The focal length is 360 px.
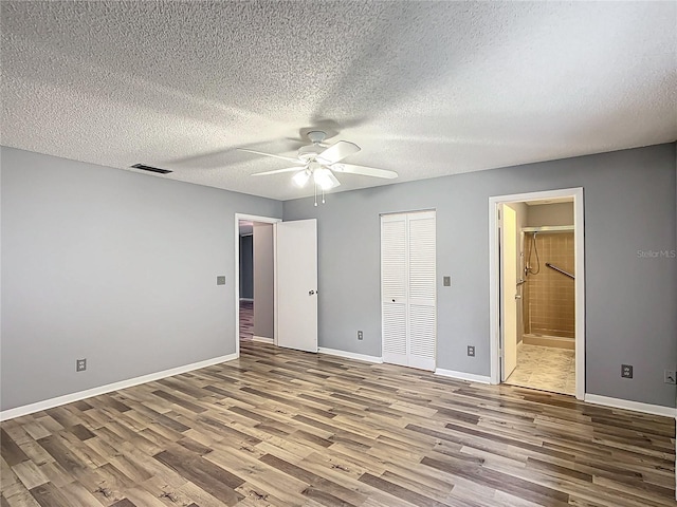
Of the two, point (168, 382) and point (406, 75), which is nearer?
point (406, 75)

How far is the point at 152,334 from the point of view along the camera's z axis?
441 centimetres

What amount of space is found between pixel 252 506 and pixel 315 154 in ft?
8.03

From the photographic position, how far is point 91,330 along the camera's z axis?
3.87 meters

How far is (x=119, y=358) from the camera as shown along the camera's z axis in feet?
13.4

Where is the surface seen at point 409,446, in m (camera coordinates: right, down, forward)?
(0.54, 1.47, 2.77)

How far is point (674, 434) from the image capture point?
9.55 ft

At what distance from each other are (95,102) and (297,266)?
3787mm

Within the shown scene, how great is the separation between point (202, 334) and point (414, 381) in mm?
2869

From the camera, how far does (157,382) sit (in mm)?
4316

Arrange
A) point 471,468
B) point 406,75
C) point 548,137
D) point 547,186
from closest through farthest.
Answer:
1. point 406,75
2. point 471,468
3. point 548,137
4. point 547,186

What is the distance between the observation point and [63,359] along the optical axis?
144 inches

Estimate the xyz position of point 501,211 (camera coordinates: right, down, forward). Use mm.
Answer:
(1932, -494, 4297)

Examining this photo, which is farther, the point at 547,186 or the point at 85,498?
the point at 547,186

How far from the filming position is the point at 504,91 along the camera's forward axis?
227 cm

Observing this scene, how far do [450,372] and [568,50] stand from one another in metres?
3.64

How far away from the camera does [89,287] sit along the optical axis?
12.7 ft

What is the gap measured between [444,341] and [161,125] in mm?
3823

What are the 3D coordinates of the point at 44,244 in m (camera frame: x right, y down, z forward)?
(-2.87, -0.09, 3.55)

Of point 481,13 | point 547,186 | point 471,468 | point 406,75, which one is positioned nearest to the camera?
point 481,13

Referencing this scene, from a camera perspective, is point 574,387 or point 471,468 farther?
point 574,387

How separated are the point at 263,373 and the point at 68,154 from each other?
127 inches

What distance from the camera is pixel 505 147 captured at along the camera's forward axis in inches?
133
